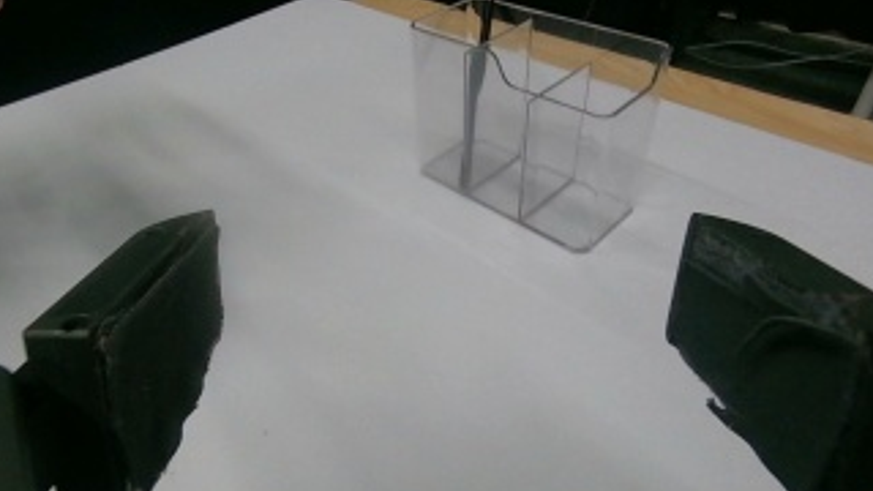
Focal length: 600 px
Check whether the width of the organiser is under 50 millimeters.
no

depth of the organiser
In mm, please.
291 millimeters

